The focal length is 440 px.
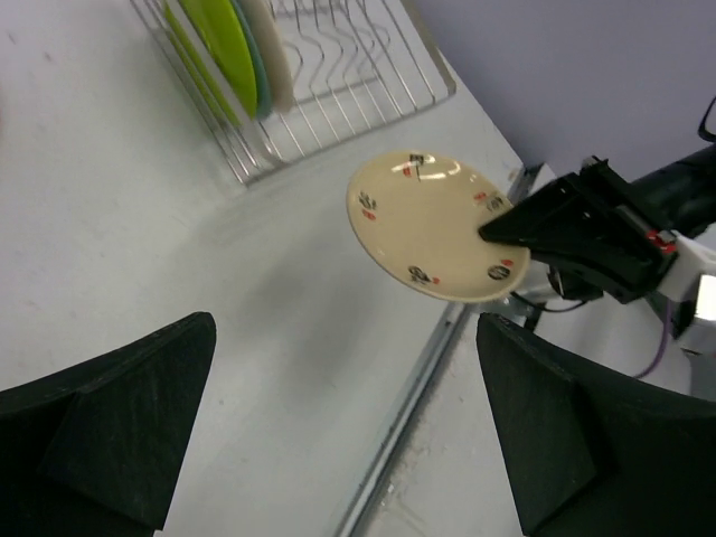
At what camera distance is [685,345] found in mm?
293

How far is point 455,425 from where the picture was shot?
1.805ft

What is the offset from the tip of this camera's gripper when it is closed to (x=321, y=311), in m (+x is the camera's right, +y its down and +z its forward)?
(-0.038, 0.025, 0.336)

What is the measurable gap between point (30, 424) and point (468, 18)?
834 mm

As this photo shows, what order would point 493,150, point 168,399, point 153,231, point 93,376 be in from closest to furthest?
point 93,376, point 168,399, point 153,231, point 493,150

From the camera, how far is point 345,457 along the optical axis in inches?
17.99

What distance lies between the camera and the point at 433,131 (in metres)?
0.680

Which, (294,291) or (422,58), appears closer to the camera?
(294,291)

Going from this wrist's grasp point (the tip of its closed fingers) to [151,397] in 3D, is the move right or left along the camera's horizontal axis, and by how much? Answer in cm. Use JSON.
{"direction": "left", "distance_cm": 4.6}

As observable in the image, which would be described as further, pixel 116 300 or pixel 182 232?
pixel 182 232

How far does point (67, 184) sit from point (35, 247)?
0.062 meters

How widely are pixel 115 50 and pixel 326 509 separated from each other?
49.7 centimetres

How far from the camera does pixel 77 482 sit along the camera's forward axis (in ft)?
0.260

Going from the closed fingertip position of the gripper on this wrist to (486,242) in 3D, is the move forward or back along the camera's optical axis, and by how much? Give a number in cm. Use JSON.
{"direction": "forward", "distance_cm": 21.0}

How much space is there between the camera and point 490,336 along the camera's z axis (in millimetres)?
136

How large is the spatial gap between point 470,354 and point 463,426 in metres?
0.096

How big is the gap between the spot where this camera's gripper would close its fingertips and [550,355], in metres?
0.069

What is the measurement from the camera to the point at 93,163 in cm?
38.7

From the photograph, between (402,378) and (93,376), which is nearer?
(93,376)

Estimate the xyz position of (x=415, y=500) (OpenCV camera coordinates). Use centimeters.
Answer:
(6.1, 25.5, 48.9)

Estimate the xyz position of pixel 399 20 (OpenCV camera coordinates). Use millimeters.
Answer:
(63, -412, 704)

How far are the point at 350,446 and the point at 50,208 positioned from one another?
1.178 feet

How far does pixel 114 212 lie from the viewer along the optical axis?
1.272ft

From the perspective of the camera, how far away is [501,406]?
0.411 feet

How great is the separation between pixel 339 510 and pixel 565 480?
1.339 feet

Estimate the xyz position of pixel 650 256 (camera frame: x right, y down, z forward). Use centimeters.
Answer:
(20.2, -1.2, 30.3)

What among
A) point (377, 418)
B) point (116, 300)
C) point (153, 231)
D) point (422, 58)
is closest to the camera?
point (116, 300)
